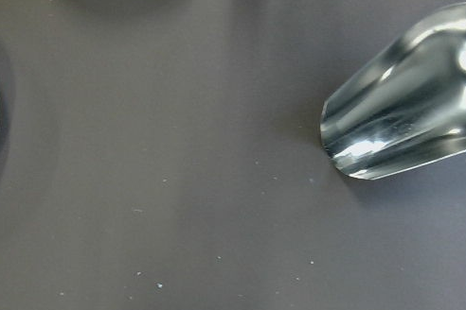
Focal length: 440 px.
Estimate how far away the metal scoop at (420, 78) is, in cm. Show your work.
Real size ~ 9.3 cm
Opposite edges: (399, 37), (460, 153)
Size in pixels = sqrt((460 - 399)**2 + (153 - 37)**2) = 131 px
Distance = focal length * real size / size in pixels = 440 * 9.3 / 131 = 31.2 cm
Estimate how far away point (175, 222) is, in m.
0.35
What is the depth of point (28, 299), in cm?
35.5
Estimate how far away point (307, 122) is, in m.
0.35
